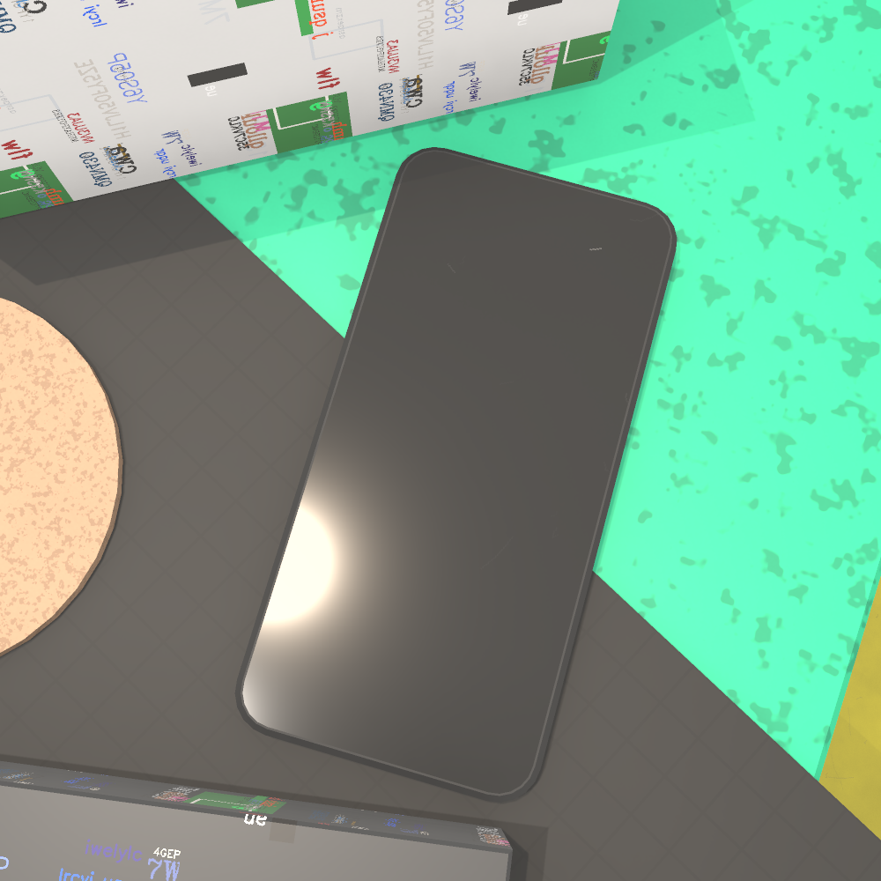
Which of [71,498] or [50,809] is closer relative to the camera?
[50,809]

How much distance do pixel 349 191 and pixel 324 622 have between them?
11.1 centimetres

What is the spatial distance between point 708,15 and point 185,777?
23.5 centimetres

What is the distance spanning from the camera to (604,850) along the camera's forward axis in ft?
0.914

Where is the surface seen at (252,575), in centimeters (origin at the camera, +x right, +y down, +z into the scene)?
(-4.5, 3.2, 29.1)

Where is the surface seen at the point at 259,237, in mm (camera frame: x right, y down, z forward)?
(-46, -52, 311)

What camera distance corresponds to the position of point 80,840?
0.239 m

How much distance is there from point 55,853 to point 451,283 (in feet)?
0.505

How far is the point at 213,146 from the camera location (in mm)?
299

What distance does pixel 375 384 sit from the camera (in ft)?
0.958

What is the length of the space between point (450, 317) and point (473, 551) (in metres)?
0.057

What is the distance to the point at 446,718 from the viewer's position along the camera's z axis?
0.906ft

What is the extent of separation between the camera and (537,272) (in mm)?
298

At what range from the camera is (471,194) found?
302 millimetres

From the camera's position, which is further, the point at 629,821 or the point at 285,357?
the point at 285,357

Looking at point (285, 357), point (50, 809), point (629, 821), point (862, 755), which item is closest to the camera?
point (50, 809)

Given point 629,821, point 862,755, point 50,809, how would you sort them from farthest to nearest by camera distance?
point 862,755 > point 629,821 > point 50,809

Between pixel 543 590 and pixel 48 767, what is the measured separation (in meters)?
0.120

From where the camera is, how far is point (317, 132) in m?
0.306

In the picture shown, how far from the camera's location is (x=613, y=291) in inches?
11.70

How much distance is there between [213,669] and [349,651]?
3.3cm

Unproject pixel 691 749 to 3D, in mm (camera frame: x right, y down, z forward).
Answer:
(58, 72, 283)

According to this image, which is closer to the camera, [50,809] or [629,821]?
[50,809]
